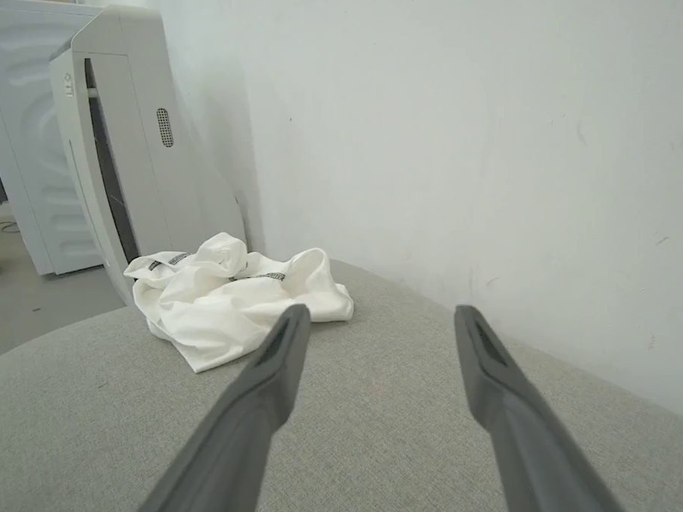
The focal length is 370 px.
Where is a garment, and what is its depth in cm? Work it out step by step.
Pixel: (209, 304)
Opposite edges: (147, 322), (328, 258)
Apparent span = √((328 - 147)² + (322 - 258)²) = 192 px
True span ≈ 19.6 cm
Depth = focal length · true span / apparent span = 370 · 19.6 / 192 = 37.8 cm
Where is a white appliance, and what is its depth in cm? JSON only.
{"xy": [159, 204], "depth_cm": 91.7}
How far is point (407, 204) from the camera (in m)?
0.684
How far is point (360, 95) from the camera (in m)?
0.690
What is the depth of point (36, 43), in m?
1.087
